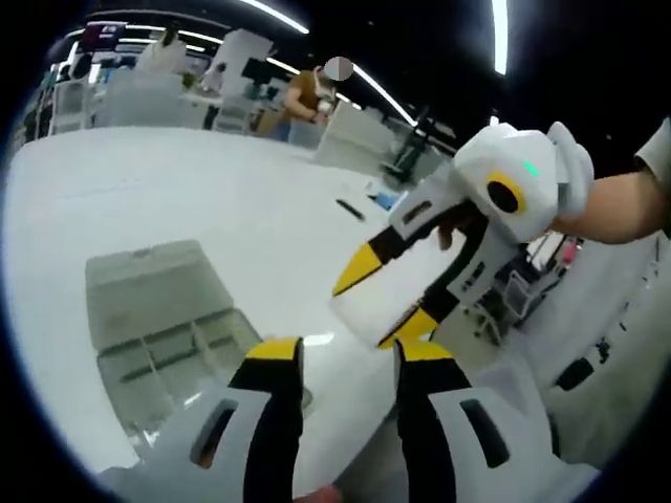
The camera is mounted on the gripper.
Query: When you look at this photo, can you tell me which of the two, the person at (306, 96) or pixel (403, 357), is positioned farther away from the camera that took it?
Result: The farther one is the person at (306, 96).
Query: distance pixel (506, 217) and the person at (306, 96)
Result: ~1.461 m
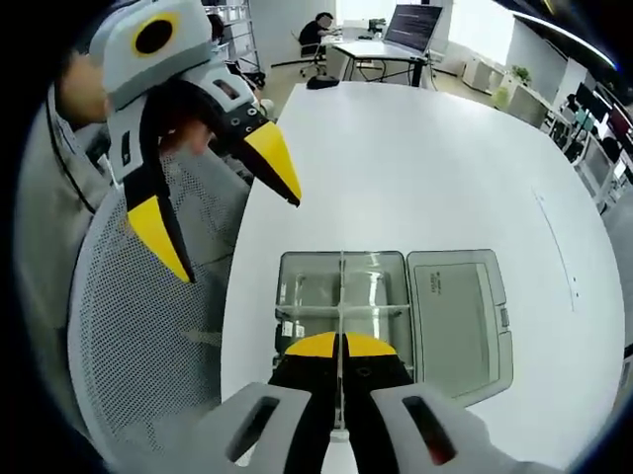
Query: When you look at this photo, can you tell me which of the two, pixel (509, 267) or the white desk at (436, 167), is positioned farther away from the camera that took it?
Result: The farther one is the white desk at (436, 167).
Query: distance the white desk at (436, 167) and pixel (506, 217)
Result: ~0.154 m
